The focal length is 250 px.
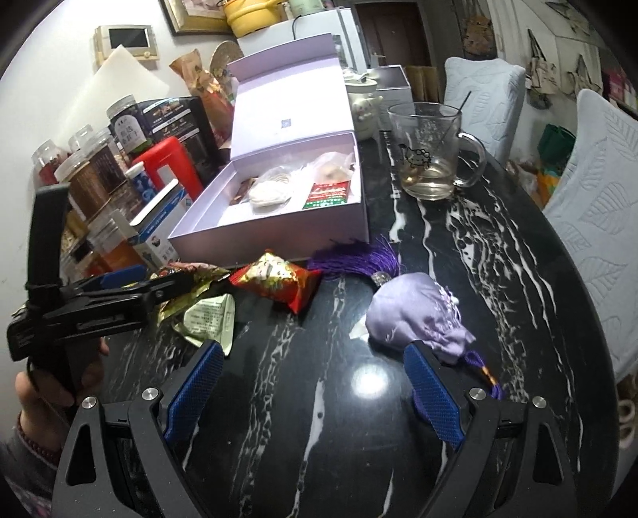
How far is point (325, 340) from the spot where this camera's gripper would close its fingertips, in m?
0.058

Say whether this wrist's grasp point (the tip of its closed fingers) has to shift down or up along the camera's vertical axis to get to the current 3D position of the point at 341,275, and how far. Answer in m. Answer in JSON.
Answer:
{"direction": "up", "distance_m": 0.033}

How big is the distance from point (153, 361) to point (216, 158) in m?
0.418

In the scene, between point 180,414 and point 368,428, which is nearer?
point 180,414

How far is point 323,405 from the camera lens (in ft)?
0.491

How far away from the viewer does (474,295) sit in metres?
0.172

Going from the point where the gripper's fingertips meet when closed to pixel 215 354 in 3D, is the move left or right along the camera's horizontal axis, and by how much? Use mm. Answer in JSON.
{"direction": "left", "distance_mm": 48}

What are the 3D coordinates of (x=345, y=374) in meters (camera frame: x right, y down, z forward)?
(0.022, 0.072, 0.161)

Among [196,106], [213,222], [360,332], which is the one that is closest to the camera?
[360,332]

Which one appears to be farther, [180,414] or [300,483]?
[300,483]

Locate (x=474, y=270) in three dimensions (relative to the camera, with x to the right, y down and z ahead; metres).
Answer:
(0.145, -0.001, 0.188)

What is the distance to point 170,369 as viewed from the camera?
19.6 cm

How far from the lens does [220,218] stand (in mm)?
358

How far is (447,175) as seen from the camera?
0.237m

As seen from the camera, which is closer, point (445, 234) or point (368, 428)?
point (368, 428)

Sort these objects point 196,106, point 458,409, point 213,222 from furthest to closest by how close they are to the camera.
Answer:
point 196,106 > point 213,222 > point 458,409

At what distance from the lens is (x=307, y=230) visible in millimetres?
223

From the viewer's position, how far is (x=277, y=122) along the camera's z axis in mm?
372

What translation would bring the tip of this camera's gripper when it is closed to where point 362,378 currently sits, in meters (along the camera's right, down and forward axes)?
(0.032, 0.037, 0.027)

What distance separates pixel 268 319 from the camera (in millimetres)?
212

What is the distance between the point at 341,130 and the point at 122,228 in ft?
1.168

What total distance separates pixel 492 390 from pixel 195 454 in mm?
221

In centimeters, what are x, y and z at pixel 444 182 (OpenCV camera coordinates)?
(15.3, -10.4, 24.5)

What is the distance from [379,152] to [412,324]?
36.7 centimetres

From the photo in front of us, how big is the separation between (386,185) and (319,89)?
0.758ft

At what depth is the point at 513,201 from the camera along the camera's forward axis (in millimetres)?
233

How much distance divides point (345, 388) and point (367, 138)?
47.7cm
